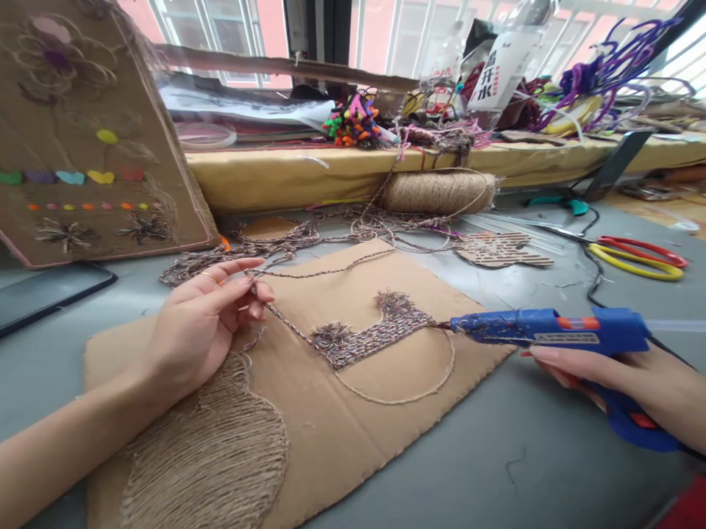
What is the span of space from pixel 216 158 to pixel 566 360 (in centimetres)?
40.4

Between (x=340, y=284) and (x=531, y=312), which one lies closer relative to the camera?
(x=531, y=312)

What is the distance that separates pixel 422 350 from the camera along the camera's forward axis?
0.673 ft

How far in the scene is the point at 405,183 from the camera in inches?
13.70

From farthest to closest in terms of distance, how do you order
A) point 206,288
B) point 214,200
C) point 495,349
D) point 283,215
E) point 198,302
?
point 283,215, point 214,200, point 495,349, point 206,288, point 198,302

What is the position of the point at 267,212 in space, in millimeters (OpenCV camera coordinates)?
(-146, -117, 383)

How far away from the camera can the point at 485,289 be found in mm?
282

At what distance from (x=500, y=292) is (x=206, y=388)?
311 mm

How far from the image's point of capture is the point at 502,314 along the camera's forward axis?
17.6cm

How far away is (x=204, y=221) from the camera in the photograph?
0.940 feet

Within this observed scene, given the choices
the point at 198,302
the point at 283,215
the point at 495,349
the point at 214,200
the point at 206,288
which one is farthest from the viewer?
the point at 283,215

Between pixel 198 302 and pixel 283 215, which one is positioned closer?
pixel 198 302

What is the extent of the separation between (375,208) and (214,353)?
34.3cm

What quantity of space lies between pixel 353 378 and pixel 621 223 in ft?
1.997

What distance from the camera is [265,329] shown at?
0.207 metres

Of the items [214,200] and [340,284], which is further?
[214,200]

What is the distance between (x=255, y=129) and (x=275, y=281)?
13.40 inches

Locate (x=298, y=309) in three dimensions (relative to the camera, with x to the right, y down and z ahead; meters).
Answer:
(-0.056, 0.061, 0.231)

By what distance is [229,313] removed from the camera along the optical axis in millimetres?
194

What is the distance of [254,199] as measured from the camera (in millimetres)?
337

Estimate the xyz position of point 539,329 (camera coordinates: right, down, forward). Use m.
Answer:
(0.121, 0.057, 0.159)

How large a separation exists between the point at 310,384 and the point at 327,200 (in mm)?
350

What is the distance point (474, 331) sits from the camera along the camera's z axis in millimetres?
185
